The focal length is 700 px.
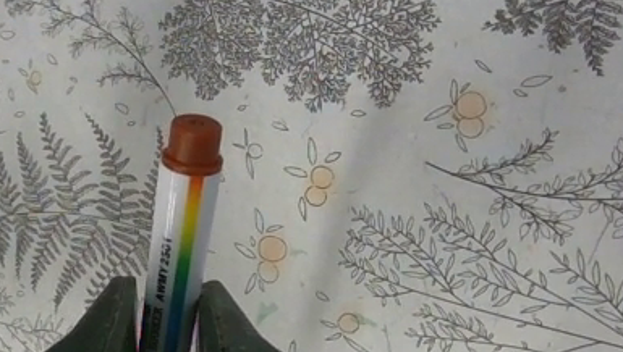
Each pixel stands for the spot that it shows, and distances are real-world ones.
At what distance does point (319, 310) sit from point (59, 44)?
0.602ft

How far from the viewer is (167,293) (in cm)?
13.2

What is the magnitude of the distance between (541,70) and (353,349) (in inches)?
4.80

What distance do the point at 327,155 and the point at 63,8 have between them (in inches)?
6.19

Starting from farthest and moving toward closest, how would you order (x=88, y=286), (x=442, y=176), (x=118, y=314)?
(x=88, y=286)
(x=442, y=176)
(x=118, y=314)

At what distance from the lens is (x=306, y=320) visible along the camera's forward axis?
0.287 metres

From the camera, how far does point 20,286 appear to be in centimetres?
34.6

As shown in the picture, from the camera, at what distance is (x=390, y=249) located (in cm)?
27.5

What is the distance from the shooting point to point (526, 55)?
0.848 ft

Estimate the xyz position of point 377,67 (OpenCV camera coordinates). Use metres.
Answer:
(0.023, -0.041, 0.278)

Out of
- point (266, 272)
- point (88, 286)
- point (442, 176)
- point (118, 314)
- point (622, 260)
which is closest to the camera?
point (118, 314)

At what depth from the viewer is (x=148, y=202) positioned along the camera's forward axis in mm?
316

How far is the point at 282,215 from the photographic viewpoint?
0.291 meters

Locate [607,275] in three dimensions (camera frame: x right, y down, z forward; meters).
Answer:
(0.094, 0.033, 0.249)

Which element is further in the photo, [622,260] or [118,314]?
[622,260]

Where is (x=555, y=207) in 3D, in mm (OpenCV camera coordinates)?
(80, 11, 255)

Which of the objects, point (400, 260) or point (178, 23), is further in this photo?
point (178, 23)

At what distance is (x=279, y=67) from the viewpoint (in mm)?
293

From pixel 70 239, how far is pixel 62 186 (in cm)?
2.7

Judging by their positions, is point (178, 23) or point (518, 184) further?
point (178, 23)

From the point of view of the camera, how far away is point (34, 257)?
1.122ft

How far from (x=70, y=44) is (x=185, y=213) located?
0.242 m

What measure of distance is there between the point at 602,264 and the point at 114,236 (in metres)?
0.201
